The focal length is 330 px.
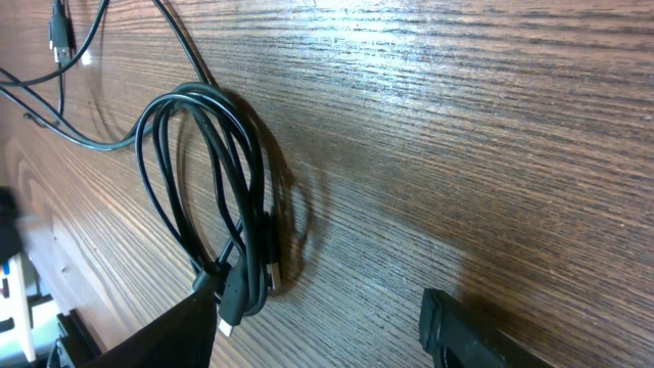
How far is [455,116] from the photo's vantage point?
95mm

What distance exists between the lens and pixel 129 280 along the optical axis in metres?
0.286

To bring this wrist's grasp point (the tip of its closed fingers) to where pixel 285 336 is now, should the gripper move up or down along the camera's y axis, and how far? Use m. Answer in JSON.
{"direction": "down", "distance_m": 0.039}

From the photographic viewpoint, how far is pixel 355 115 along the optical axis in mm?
116

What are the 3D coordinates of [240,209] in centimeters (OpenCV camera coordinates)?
(-3.5, 1.1, 13.9)

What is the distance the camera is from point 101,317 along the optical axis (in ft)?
1.182

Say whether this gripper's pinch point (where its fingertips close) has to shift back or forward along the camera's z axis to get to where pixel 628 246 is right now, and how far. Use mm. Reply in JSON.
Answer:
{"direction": "back", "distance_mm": 20}

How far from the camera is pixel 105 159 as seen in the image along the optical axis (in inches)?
11.04

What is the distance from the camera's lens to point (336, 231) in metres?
0.129

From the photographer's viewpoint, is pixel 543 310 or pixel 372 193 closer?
pixel 543 310

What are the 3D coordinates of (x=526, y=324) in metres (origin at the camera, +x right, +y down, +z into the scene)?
(0.056, 0.039, 0.090)

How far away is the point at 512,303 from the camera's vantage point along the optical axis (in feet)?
0.302

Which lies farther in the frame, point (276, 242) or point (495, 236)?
point (276, 242)

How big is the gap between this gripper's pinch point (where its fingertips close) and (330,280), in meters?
0.040

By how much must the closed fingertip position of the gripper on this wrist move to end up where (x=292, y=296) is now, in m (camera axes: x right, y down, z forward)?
(-0.014, 0.017, 0.056)

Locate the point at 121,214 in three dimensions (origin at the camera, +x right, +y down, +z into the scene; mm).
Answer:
(-170, 26, 275)

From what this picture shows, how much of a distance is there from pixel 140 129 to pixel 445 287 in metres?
0.187

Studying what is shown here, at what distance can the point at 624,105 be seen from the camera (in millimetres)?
72

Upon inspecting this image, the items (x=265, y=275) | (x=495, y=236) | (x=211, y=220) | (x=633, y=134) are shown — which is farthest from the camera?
(x=211, y=220)

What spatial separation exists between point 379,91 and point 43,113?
46.1cm

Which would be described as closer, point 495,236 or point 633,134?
point 633,134

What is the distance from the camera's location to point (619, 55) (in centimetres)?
7.2

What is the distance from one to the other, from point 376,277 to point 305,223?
0.037m

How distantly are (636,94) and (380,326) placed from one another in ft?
0.327

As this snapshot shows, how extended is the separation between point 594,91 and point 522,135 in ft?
0.055

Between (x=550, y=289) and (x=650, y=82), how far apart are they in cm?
5.3

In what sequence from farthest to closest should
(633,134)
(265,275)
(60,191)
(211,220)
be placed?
(60,191) > (211,220) > (265,275) > (633,134)
